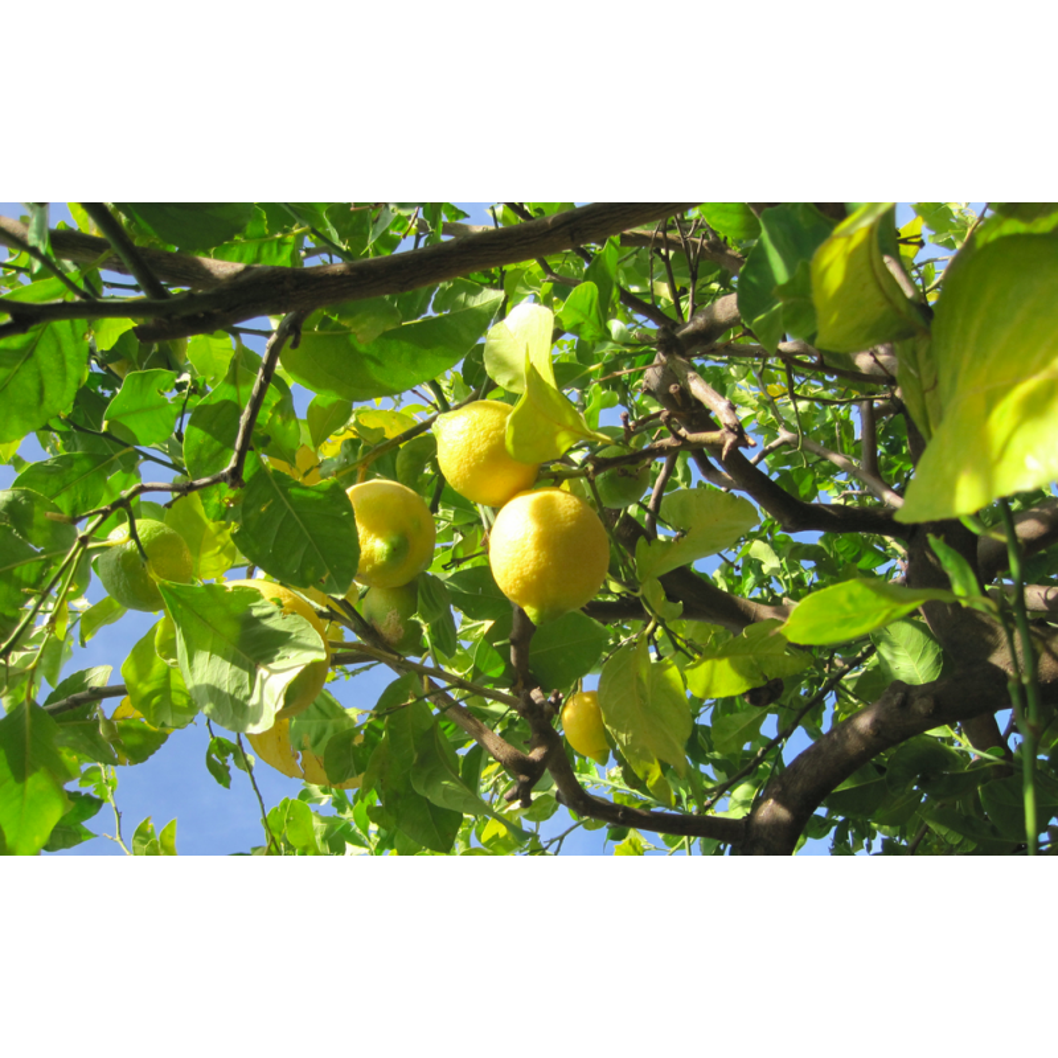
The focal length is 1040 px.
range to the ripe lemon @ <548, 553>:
62 cm
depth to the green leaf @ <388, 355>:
66 cm
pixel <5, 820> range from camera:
65 cm
